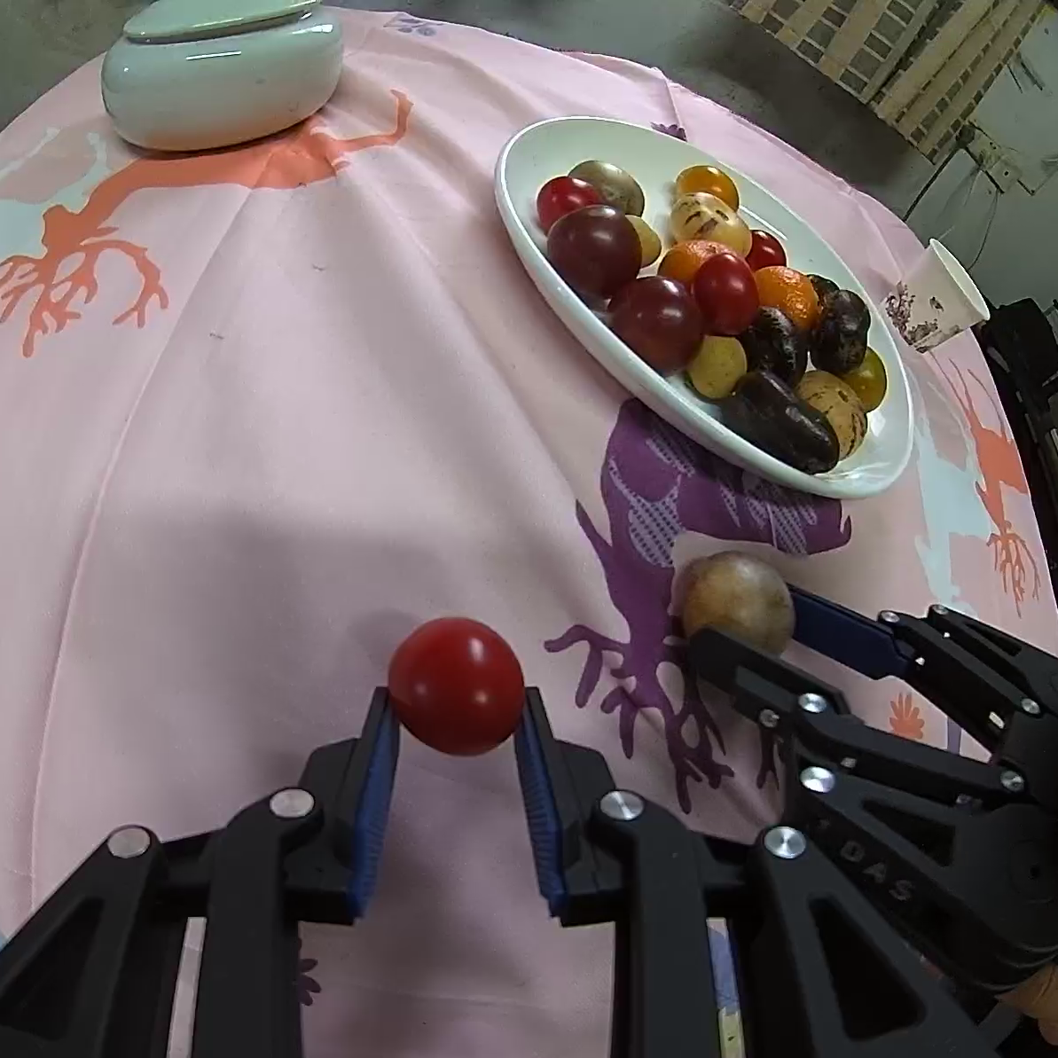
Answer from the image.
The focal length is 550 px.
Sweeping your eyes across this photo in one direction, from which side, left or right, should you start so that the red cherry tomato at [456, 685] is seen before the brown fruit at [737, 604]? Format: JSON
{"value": "left"}
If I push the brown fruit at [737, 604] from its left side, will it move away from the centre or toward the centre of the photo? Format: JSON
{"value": "away from the centre"}
